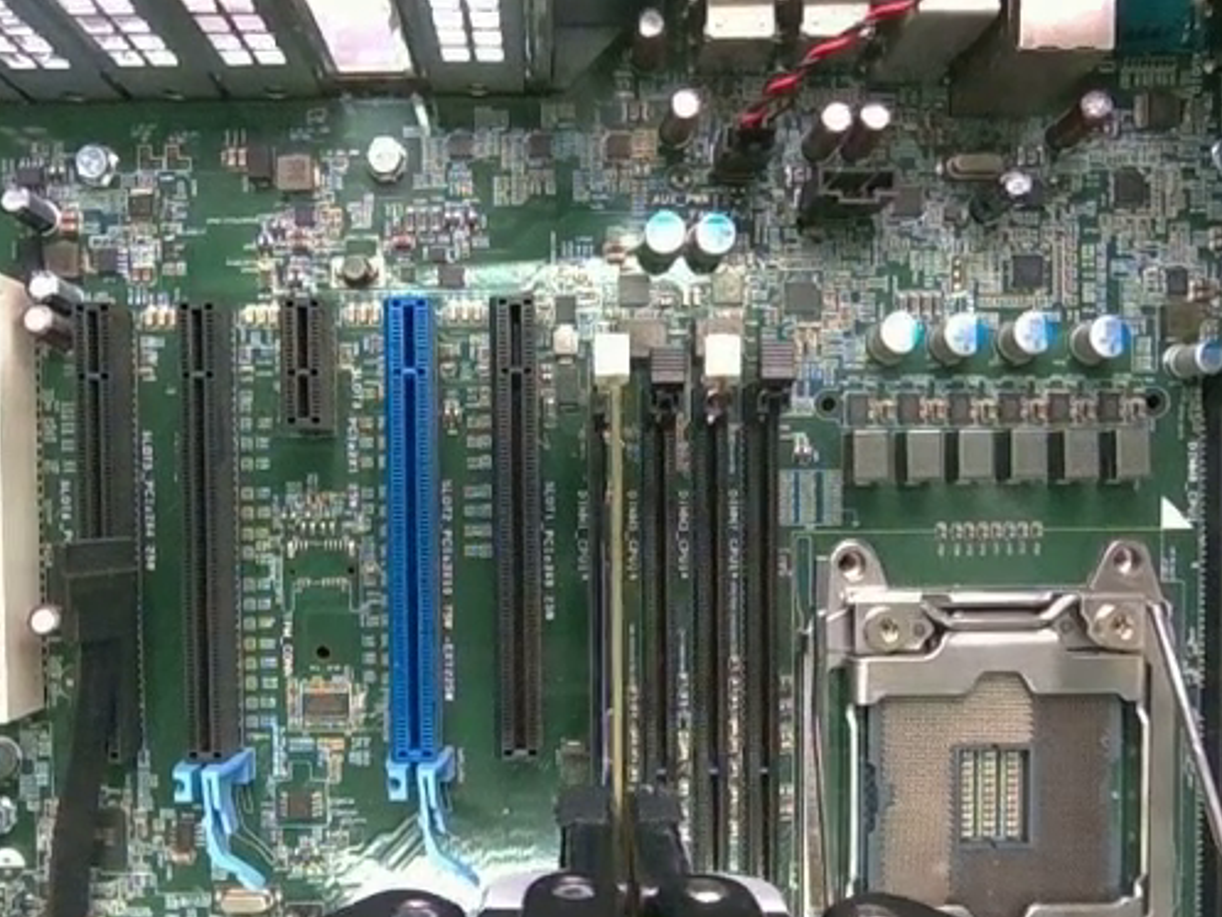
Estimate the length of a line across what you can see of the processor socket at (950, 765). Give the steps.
True size ≈ 7.2 cm
Endpoints: (824, 765), (1178, 765)
Apparent size = 1178 - 824 = 354 px
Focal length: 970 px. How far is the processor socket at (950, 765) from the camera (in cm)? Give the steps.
Distance from the camera = focal length × true size / apparent size = 970 × 7.2 / 354 = 19.7 cm
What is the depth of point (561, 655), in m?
0.196
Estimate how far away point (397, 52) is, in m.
0.178
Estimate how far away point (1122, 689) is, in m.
0.190
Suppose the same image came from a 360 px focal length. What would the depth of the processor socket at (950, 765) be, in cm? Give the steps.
Distance from the camera = focal length × true size / apparent size = 360 × 7.2 / 354 = 7.3 cm
